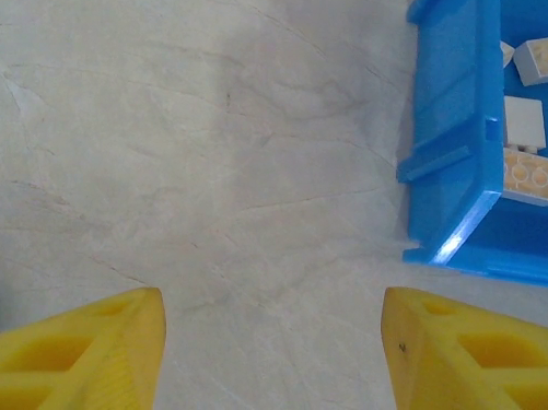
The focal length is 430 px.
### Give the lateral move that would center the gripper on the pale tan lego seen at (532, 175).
Right: 18.9 centimetres

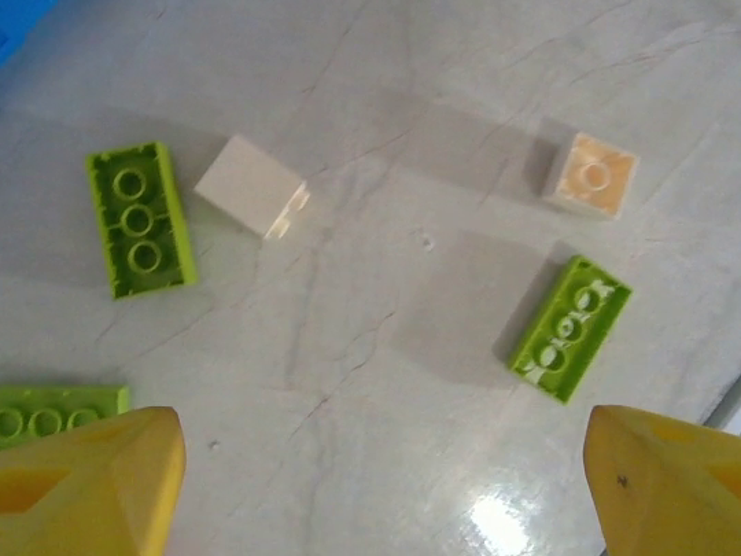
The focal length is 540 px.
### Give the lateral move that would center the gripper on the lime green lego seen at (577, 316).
Right: 9.3 centimetres

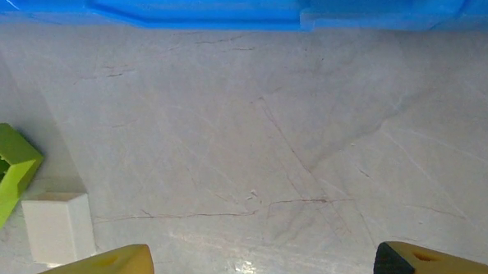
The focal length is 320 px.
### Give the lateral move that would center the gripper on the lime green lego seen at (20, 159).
Left: 13.2 centimetres

